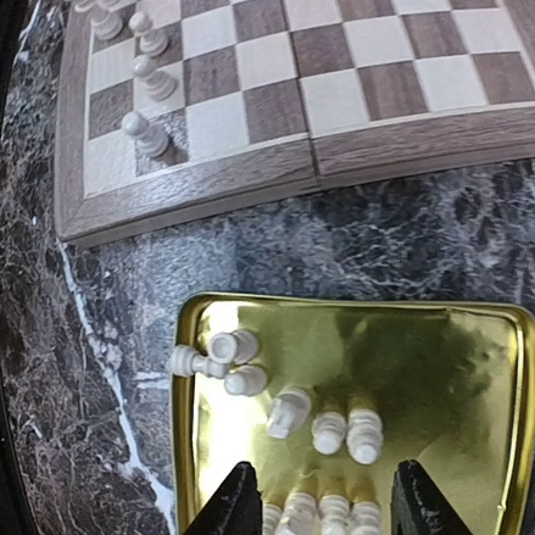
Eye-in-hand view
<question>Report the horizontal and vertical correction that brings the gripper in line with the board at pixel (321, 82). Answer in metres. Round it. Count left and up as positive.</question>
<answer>+0.00, +0.09</answer>
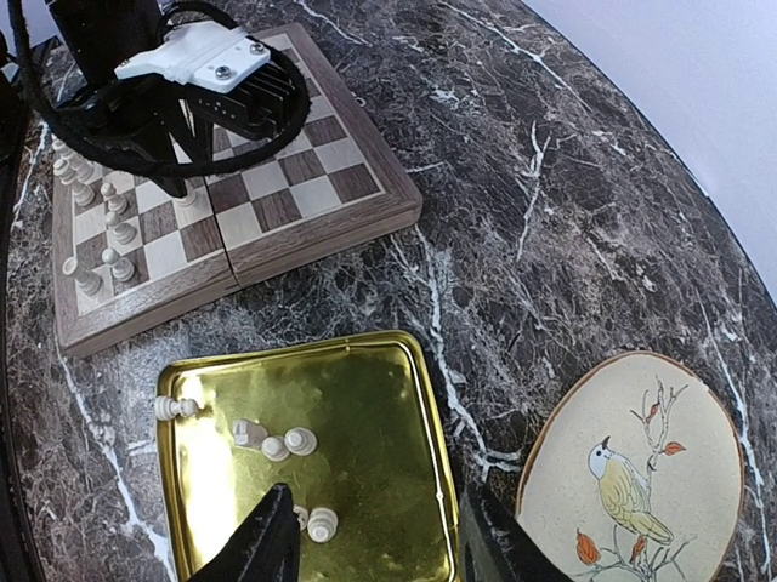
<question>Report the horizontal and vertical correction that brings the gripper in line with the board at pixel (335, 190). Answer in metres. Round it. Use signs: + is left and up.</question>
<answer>+0.03, +0.03</answer>
